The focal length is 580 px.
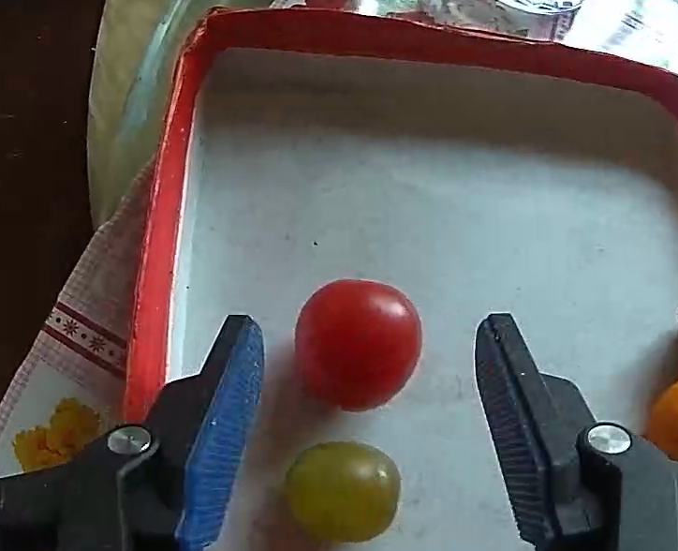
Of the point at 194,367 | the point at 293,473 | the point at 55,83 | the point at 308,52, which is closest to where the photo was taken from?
the point at 293,473

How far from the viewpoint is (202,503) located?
79 mm

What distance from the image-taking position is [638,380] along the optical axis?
16.9 cm

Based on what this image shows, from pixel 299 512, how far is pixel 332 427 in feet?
0.096

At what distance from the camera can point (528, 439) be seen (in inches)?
3.29

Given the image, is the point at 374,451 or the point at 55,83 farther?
the point at 55,83

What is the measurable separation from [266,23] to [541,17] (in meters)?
0.140

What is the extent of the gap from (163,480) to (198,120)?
4.73 inches

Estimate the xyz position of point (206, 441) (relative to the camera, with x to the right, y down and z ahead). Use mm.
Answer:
(-20, 26, 85)

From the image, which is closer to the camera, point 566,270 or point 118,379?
point 118,379

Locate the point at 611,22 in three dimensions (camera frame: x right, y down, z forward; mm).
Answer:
(137, -122, 244)

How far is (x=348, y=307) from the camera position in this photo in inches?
5.44

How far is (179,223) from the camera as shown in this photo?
156mm

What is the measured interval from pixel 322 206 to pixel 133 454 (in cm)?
10.9

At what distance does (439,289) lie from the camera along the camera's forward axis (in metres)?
0.171

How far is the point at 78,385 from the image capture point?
0.147 m

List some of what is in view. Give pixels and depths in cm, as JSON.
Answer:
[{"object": "red-rimmed tray", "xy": [158, 278], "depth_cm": 13.8}, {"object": "red tomato", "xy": [357, 355], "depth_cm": 13.6}]

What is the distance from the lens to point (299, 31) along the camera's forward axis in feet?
0.564
